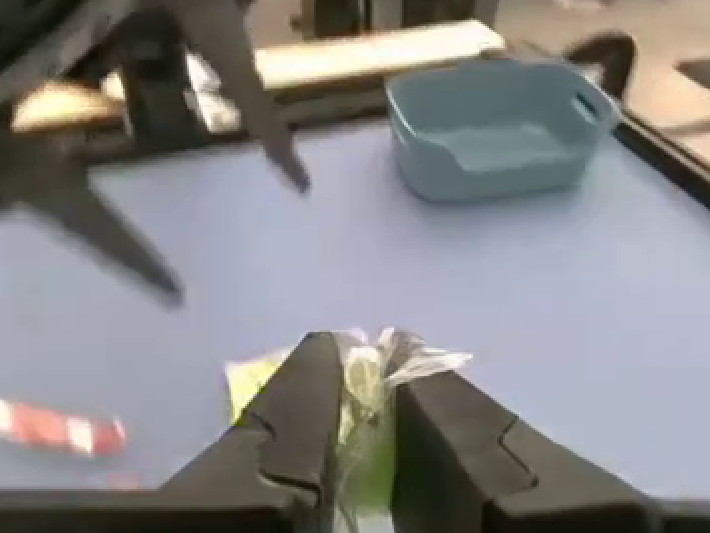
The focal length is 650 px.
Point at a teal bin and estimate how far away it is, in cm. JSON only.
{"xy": [504, 122], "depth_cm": 53.2}
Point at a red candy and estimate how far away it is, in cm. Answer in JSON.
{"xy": [0, 418], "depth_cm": 32.8}
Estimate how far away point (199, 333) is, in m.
0.38
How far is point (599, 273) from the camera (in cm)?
40.6
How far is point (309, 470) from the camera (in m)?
0.06
